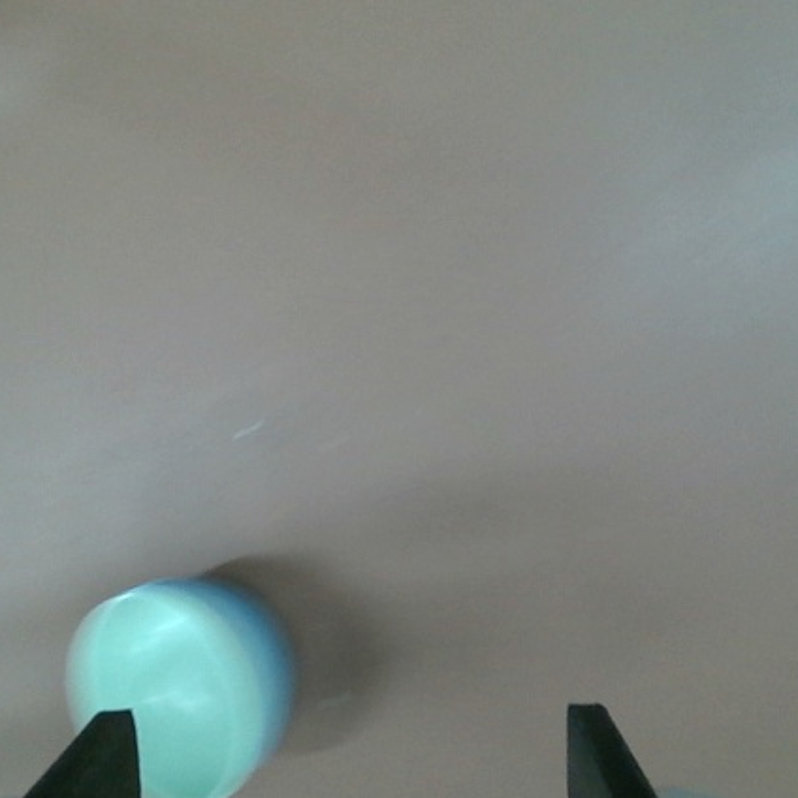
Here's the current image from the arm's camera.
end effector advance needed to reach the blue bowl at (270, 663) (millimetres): 267
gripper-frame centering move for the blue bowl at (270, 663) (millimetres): left: 66, down: 98
